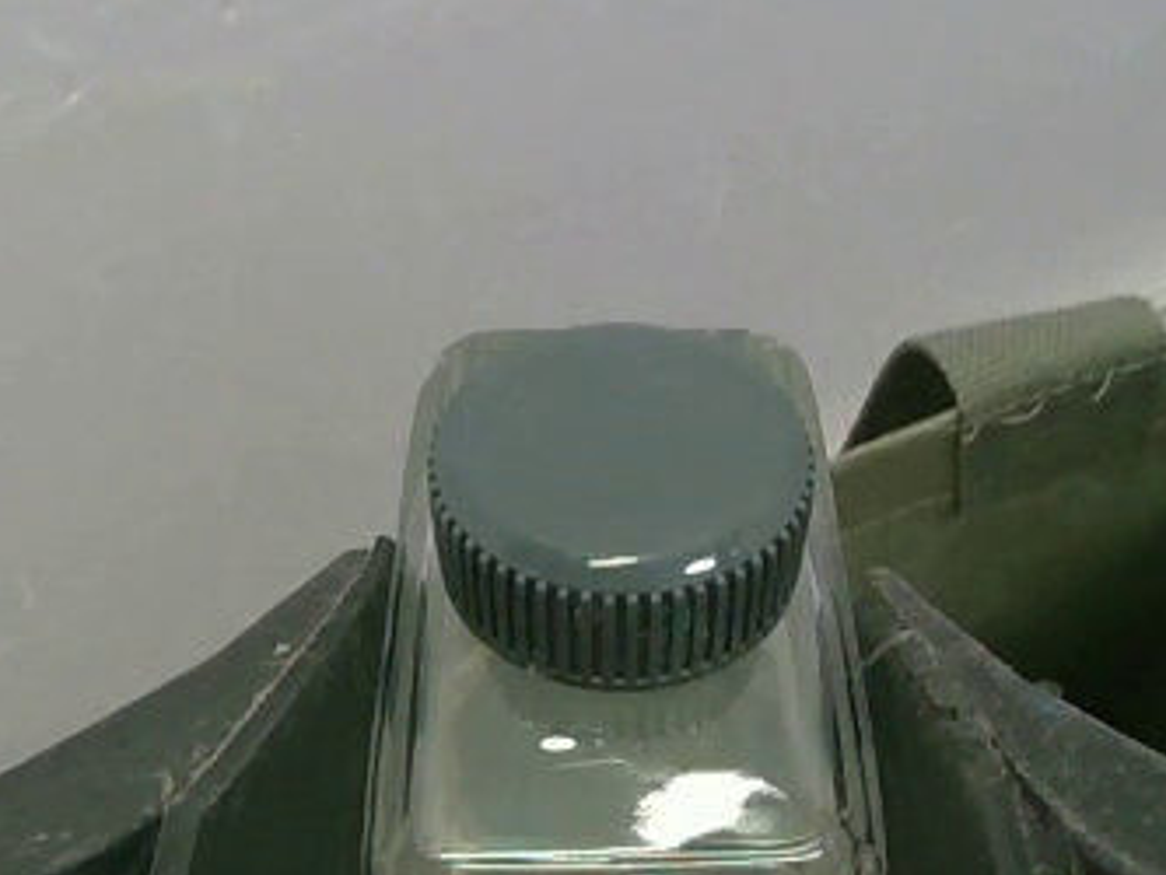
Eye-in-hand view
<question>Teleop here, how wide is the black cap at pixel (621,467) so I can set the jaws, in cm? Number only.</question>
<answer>3.2</answer>
